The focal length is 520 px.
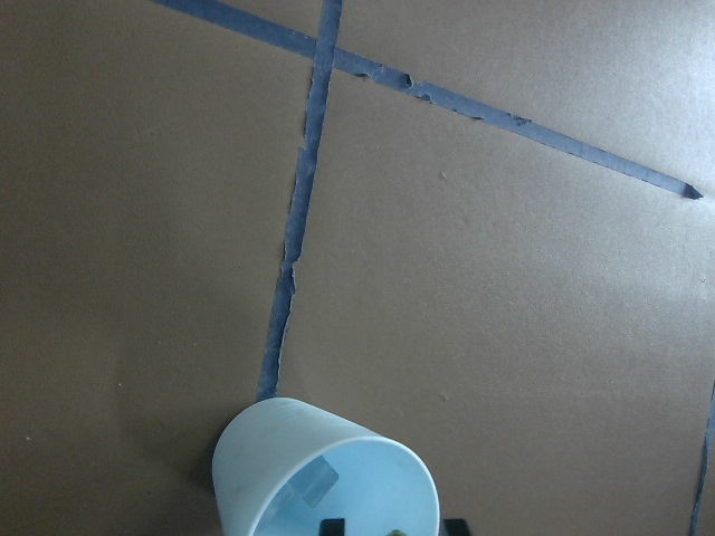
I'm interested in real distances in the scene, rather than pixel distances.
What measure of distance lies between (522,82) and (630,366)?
0.718 ft

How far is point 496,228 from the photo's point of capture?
1.007 feet

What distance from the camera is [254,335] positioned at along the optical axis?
9.56 inches

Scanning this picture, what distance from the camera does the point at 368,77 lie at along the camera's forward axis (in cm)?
25.9

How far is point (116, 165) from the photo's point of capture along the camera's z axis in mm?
210

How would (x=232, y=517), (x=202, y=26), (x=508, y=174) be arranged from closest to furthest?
1. (x=232, y=517)
2. (x=202, y=26)
3. (x=508, y=174)

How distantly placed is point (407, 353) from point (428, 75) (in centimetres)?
15.0

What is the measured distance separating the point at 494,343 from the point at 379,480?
0.130 meters

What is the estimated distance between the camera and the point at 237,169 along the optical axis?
0.233m

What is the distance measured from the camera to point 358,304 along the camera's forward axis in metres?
0.267

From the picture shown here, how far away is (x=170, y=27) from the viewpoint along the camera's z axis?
0.705ft

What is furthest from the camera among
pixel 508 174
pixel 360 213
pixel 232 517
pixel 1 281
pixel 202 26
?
pixel 508 174

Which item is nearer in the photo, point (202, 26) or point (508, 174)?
point (202, 26)

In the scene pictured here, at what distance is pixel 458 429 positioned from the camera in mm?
305

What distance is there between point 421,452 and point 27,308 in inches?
8.20

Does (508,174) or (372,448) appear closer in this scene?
(372,448)

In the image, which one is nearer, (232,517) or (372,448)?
(232,517)

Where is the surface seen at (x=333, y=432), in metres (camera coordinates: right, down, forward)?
(-0.009, 0.057, 0.182)

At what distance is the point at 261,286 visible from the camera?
0.796 feet

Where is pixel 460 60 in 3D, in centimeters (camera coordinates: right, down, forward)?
(5.6, -11.5, 28.5)

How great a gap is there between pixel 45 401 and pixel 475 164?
9.40 inches

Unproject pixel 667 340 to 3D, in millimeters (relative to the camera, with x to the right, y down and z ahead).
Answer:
(236, 53, 396)
